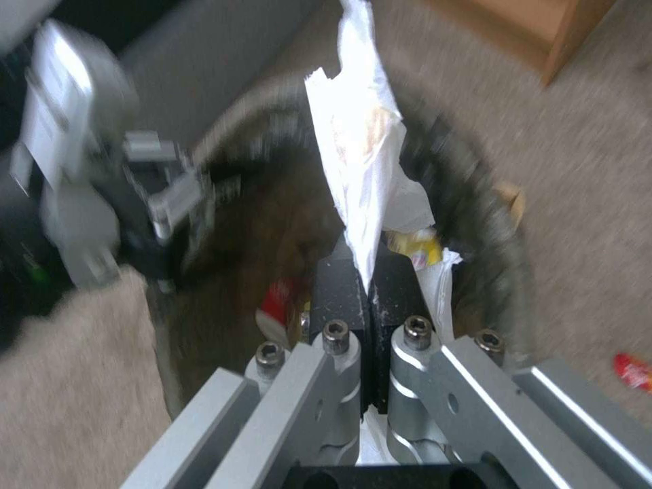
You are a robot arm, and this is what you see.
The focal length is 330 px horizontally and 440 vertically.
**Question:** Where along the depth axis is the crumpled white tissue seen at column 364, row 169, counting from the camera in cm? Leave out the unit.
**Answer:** 12.2

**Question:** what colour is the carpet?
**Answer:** the carpet is a beige-brown colour.

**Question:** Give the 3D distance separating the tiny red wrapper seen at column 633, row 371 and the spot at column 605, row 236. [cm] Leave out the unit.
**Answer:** 15.4

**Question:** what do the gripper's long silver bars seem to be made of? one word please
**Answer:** metal

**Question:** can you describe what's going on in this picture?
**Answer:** a robot gripper is pinching a crumpled piece of thin, white, paper-like material above a round bin with some litter in it. another robot arm is blurry on the left, and a few scraps lie on the floor around the bin.

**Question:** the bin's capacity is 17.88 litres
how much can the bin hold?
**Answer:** the bin can hold 17.88 litres.

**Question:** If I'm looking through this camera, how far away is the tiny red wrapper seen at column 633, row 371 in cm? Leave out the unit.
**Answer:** 39.3

